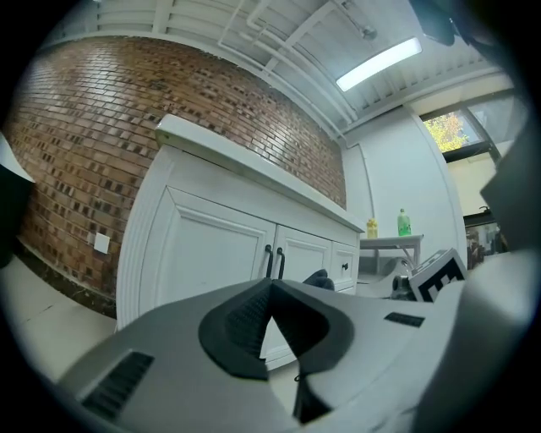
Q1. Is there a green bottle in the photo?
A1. Yes, there is.

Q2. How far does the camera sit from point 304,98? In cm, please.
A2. 138.1

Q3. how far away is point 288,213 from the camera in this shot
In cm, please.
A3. 39.4

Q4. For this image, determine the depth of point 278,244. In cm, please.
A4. 35.6

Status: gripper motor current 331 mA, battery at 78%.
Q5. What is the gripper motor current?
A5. 331 mA

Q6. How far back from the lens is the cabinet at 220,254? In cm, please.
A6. 26.9

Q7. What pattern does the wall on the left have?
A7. It has rows of brown bricks in lighter and darker shades.

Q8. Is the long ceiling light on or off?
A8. On

